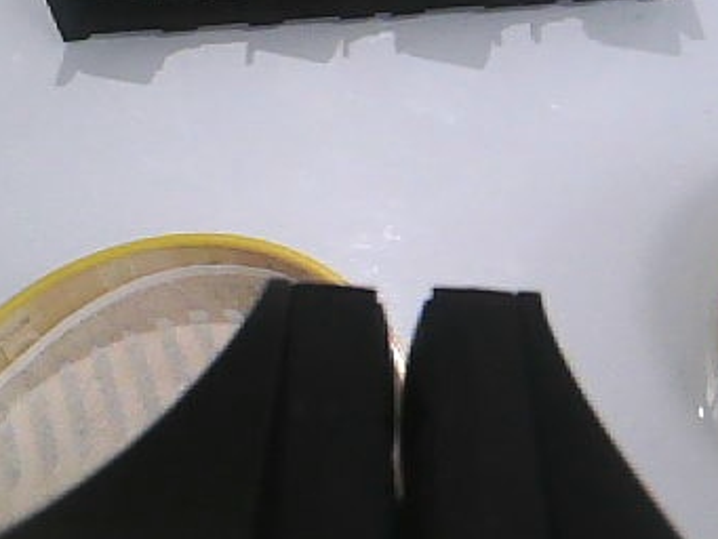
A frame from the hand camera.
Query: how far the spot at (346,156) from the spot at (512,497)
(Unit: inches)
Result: Looks like 20.5 in.
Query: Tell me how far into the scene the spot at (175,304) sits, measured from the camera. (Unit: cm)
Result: Roughly 51.6 cm from the viewpoint.
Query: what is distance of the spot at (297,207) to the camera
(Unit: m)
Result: Approximately 0.579 m.
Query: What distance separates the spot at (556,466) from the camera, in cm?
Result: I'd say 8.7 cm.
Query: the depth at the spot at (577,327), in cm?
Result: The depth is 51.3 cm.
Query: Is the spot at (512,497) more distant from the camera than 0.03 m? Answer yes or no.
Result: yes
